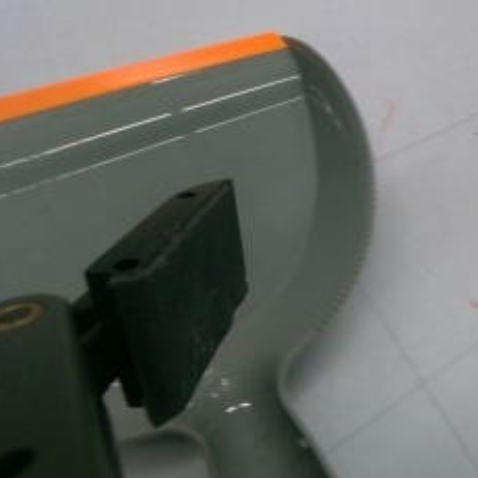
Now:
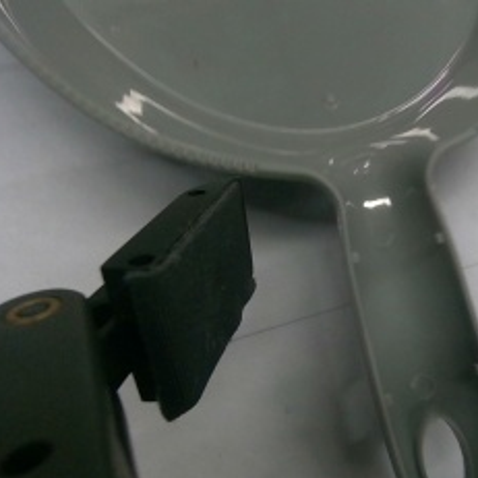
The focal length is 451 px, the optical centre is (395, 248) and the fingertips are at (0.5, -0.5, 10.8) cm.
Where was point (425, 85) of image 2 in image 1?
[279, 284]
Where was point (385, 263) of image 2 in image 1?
[268, 476]
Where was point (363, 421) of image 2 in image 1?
out of view
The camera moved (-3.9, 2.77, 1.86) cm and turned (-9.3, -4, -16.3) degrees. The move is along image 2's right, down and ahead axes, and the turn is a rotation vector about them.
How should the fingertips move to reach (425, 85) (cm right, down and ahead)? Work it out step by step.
Same point in image 1: (279, 284)
Lens distortion: small
Corrected for the turn = (279, 284) rotated by (9.3, 4, 16.3) degrees = (316, 182)
Shift in x = 316 - 425 = -109 px
Pixels from centre = 316 - 395 = -79 px
Depth = (focal length * move right - pixels from centre * move ahead) / shift = (451 * (-3.9) - (-79) * 1.86) / (-109) = (-1758.9 - (-146.94)) / (-109) = -1611.96 / (-109) = 14.8 cm
Right of the camera = (x - centre x) * depth / focal length = (425 - 395) * 14.8 / 451 = 1.0 cm
Down from the camera = (y - centre y) * depth / focal length = (85 - 248) * 14.8 / 451 = -5.3 cm
From the fingertips = (right, down, depth) - fingertips = (1.0, -5.3, 14.8) - (0.5, -0.5, 10.8) = (0.5, -4.8, 4.0) cm
Between the fingers? no
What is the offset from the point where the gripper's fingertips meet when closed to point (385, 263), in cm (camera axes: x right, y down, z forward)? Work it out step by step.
Same point in image 1: (268, 476)
Lens distortion: small
Corrected for the turn = (268, 476) rotated by (9.3, 4, 16.3) degrees = (263, 352)
Shift in x = 263 - 385 = -122 px
Pixels from centre = 263 - 395 = -132 px
Depth = (focal length * move right - pixels from centre * move ahead) / shift = (451 * (-3.9) - (-132) * 1.86) / (-122) = (-1758.9 - (-245.52)) / (-122) = -1513.38 / (-122) = 12.4 cm
Right of the camera = (x - centre x) * depth / focal length = (385 - 395) * 12.4 / 451 = -0.3 cm
Down from the camera = (y - centre y) * depth / focal length = (263 - 248) * 12.4 / 451 = 0.4 cm
From the fingertips = (right, down, depth) - fingertips = (-0.3, 0.4, 12.4) - (0.5, -0.5, 10.8) = (-0.8, 0.9, 1.6) cm
Between the fingers? maybe
